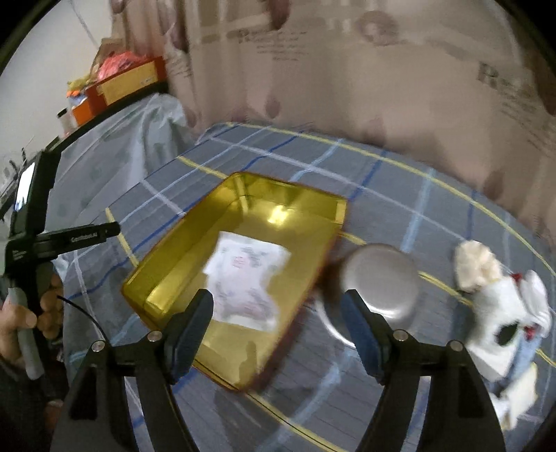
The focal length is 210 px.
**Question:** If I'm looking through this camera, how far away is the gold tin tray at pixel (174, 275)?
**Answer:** Maybe 9.8 inches.

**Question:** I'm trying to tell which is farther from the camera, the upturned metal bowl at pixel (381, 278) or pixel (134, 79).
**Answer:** That would be pixel (134, 79).

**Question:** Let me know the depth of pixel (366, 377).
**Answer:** Pixel (366, 377) sits about 6.2 inches away.

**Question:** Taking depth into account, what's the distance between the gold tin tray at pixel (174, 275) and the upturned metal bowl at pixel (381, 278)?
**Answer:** That's roughly 9.4 inches.

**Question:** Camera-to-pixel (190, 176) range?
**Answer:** About 16.0 inches.

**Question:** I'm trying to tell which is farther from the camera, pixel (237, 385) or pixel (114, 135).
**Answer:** My answer is pixel (114, 135).

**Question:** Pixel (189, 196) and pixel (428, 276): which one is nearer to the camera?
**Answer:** Pixel (428, 276) is the nearer one.

